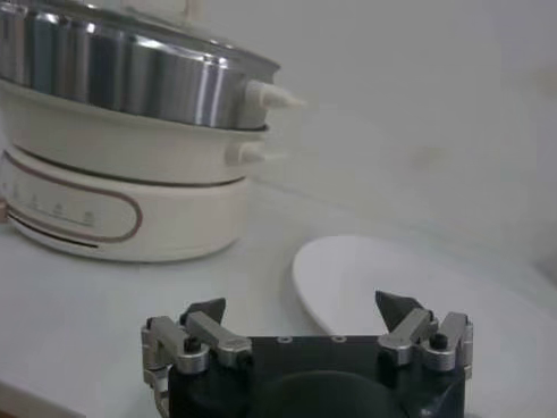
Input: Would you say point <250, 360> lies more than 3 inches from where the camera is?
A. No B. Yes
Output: B. Yes
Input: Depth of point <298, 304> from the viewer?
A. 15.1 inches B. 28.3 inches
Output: A. 15.1 inches
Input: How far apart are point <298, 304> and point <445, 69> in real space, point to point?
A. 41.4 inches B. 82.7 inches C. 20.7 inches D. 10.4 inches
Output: C. 20.7 inches
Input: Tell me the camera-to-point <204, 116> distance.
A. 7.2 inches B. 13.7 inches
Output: B. 13.7 inches
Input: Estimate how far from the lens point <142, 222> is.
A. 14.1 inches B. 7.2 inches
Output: A. 14.1 inches
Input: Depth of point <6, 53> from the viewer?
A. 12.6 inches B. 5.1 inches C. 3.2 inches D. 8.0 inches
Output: A. 12.6 inches
